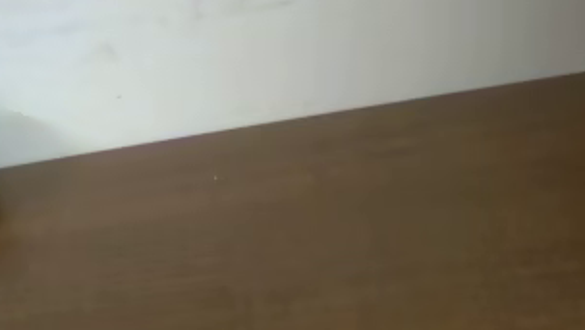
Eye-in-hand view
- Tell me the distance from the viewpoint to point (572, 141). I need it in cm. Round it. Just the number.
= 53
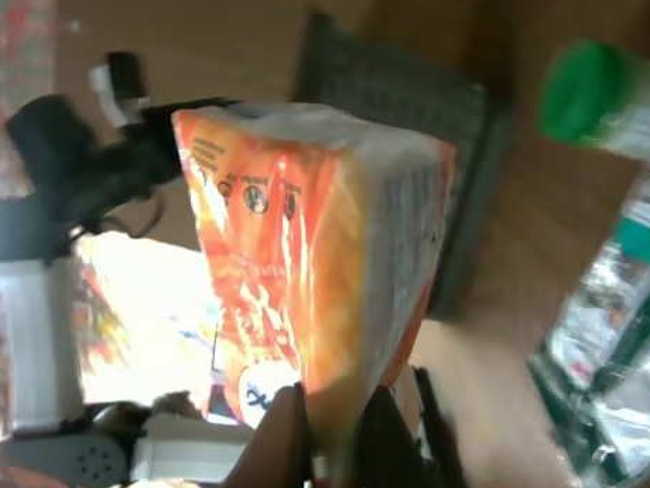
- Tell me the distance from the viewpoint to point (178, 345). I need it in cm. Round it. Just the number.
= 298
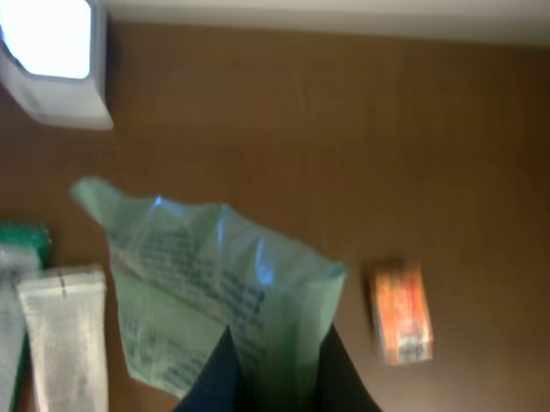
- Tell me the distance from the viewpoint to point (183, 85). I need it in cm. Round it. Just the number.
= 44
